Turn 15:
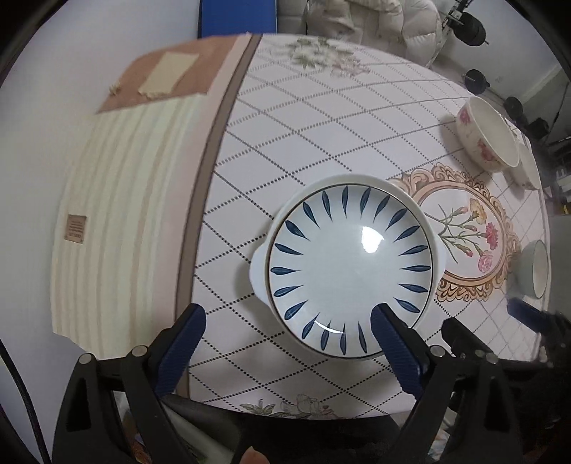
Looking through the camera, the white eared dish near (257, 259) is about 205 millimeters away.
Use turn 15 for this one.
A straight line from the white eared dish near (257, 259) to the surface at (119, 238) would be 224 millimeters long.
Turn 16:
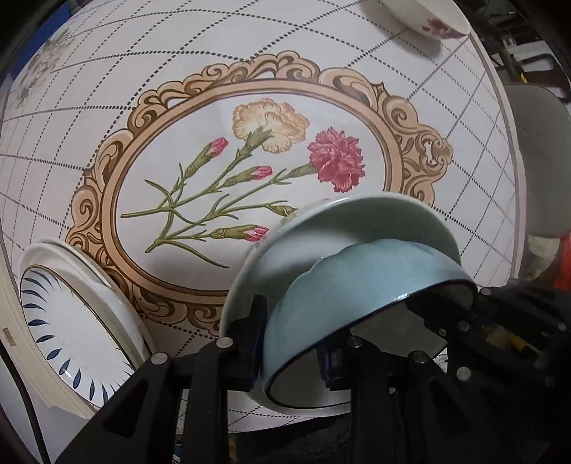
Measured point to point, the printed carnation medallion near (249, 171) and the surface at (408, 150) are 134 millimeters apart.
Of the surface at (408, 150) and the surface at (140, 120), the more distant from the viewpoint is the surface at (408, 150).
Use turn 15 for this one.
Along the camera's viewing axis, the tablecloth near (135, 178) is 264 millimeters out.
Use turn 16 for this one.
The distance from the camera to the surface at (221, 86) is 125 millimeters.
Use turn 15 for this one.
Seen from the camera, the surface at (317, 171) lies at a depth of 264 millimeters.
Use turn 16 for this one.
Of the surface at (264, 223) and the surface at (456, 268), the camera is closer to the surface at (456, 268).
